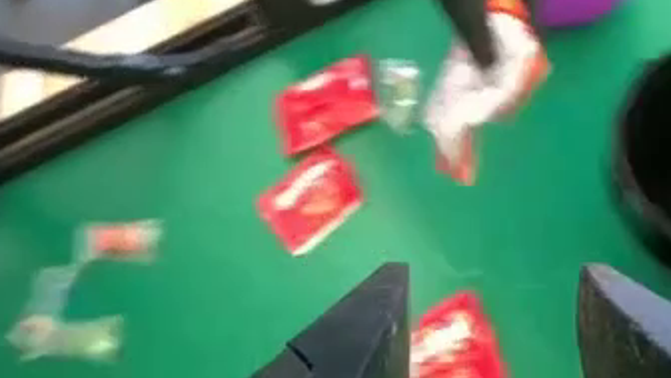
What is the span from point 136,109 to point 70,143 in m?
0.078

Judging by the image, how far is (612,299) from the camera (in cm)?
8.4

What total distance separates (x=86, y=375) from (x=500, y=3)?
450 millimetres

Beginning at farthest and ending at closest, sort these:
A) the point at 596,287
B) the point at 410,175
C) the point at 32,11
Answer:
the point at 32,11
the point at 410,175
the point at 596,287

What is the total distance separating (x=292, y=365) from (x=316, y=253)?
0.441m

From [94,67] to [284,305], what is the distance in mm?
323

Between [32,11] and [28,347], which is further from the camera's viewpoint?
[32,11]

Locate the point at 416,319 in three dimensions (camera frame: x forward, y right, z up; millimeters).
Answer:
(447, 56, -89)

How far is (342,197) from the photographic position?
20.73 inches

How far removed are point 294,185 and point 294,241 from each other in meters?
0.053

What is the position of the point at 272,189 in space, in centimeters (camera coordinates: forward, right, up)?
(56.9, -5.1, 0.0)

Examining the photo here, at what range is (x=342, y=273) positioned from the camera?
19.39 inches

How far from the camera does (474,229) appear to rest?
0.466 metres

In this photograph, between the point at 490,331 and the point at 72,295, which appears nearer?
the point at 490,331

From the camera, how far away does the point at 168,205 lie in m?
0.610

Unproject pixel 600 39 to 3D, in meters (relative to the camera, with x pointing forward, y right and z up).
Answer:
(0.515, 0.220, 0.125)

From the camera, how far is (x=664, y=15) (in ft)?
1.649

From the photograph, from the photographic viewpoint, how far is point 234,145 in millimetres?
618

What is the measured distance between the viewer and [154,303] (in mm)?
551

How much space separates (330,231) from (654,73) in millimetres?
270

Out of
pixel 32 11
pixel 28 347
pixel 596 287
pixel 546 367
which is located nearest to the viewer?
pixel 596 287

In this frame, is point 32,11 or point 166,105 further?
point 32,11

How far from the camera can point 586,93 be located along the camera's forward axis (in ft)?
1.614
